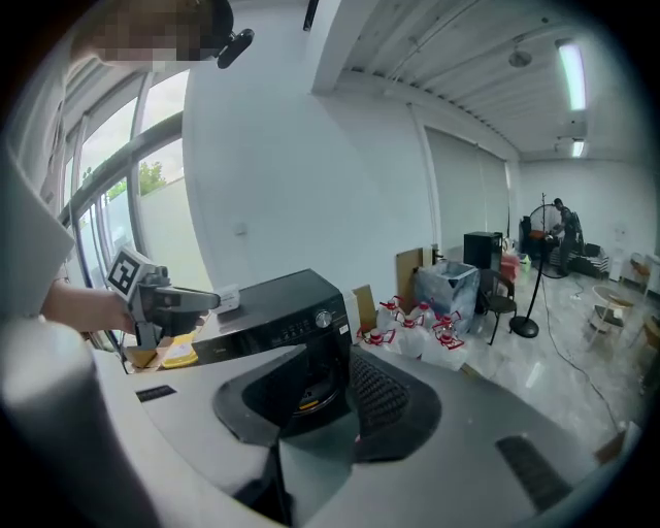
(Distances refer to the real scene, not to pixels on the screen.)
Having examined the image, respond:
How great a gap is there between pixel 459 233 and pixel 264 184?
9.212 ft

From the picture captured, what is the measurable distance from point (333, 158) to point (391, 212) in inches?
29.58

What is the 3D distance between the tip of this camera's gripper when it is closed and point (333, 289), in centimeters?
53.7

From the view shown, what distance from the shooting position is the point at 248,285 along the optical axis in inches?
48.53

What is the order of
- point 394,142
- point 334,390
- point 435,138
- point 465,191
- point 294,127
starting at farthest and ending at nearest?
point 465,191
point 435,138
point 394,142
point 294,127
point 334,390

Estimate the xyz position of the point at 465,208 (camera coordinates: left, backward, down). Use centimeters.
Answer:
(-224.4, -203.3, -96.6)

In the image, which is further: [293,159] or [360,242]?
[360,242]

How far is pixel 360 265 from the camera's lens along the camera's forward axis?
1.466 meters

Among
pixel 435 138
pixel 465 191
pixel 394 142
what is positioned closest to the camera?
pixel 394 142

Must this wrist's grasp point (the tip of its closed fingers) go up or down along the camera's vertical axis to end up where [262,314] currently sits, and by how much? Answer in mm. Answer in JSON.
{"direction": "down", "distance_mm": 126}

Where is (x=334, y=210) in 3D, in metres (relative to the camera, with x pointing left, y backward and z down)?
(-0.029, -1.289, -0.478)

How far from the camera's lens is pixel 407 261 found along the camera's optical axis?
1591 mm

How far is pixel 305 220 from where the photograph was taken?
48.91 inches

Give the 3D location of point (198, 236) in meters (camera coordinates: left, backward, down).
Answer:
(1.090, -1.039, -0.246)

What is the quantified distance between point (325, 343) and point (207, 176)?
146.8 cm

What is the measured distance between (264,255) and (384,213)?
3.804 feet

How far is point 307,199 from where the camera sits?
1.211 meters

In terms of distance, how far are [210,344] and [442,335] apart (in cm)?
112.2

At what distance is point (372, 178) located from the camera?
1.322 metres

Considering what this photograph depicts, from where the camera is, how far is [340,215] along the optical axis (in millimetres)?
1311

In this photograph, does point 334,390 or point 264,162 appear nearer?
point 334,390

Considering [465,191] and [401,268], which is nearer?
[401,268]

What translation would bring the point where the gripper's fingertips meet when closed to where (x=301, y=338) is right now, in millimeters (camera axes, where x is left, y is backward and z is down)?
(102, -431, 213)

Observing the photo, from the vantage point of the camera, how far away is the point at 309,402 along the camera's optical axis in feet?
2.155

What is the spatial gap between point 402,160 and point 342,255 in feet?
3.960

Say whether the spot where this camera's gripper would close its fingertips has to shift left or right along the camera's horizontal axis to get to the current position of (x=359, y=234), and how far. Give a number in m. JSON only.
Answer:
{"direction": "right", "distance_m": 0.265}

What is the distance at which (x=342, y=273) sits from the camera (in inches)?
56.48
